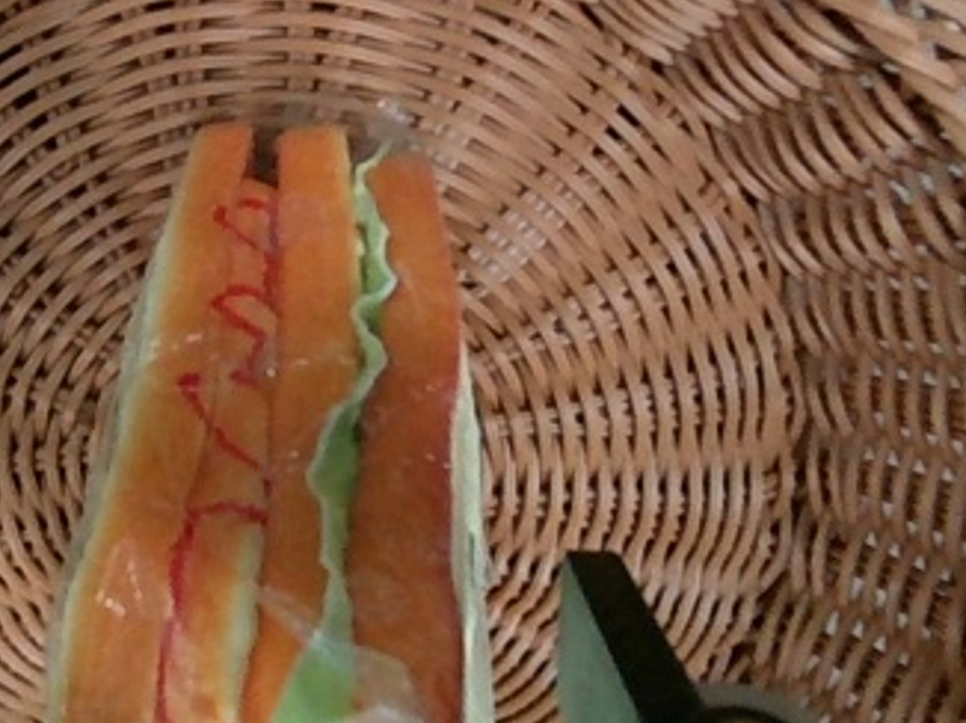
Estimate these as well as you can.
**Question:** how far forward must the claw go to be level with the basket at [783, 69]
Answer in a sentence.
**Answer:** The forward distance from the fingertips along the gripper's axis to the basket at [783, 69] is 1.8 inches.

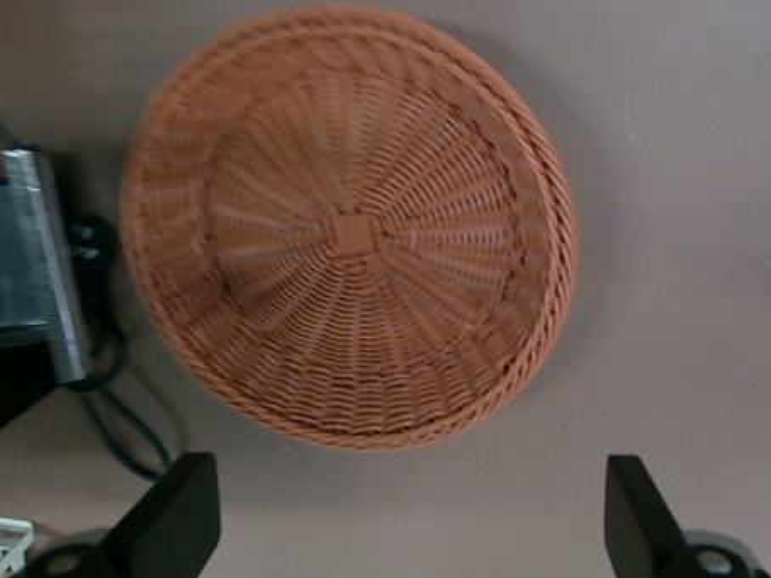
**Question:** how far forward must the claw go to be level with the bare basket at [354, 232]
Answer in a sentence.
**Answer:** The forward distance from the fingertips along the gripper's axis to the bare basket at [354, 232] is 11.6 inches.

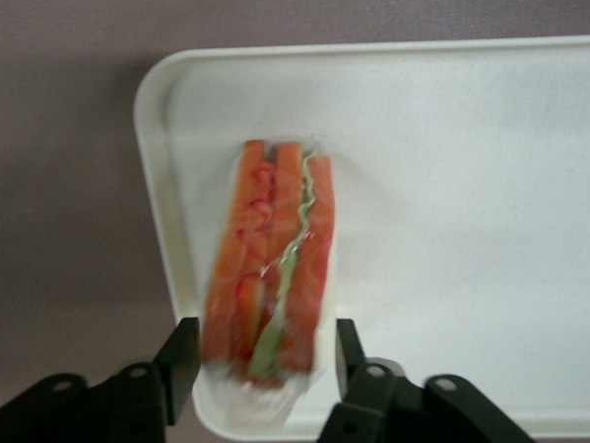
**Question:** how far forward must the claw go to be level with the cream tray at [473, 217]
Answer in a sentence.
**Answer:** The forward distance from the fingertips along the gripper's axis to the cream tray at [473, 217] is 2.4 inches.

